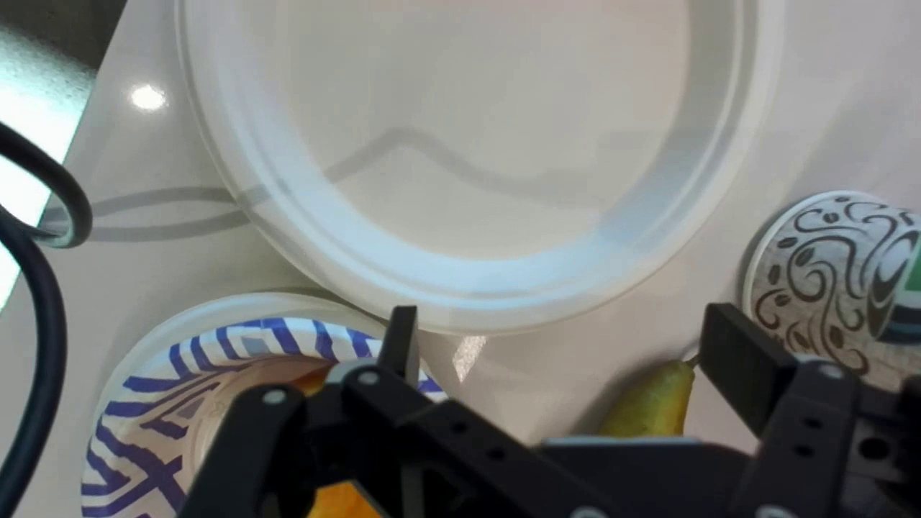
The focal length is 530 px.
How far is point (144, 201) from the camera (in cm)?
21.0
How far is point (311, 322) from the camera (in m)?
0.20
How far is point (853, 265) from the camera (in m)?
0.21
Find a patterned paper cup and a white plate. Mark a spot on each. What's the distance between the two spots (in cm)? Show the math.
Patterned paper cup: at (832, 275), depth ≈ 21.4 cm
White plate: at (478, 150), depth ≈ 21.8 cm
Offset across the image ≈ 15.2 cm
Depth offset = 21.8 − 21.4 = 0.4 cm
Straight-line distance = √(offset across the image² + depth offset²) = √(15.2² + 0.4²) = 15.2 cm
